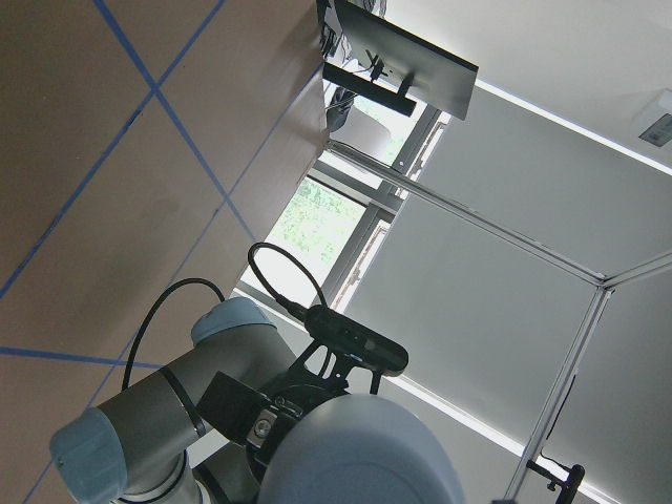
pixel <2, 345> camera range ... 641 millimeters
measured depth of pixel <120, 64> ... 579 millimeters
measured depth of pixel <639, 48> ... 1917 millimeters
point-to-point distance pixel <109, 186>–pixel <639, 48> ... 2087 millimeters
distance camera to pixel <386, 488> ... 232 millimeters
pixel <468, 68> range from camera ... 945 millimeters
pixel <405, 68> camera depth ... 1102 millimeters
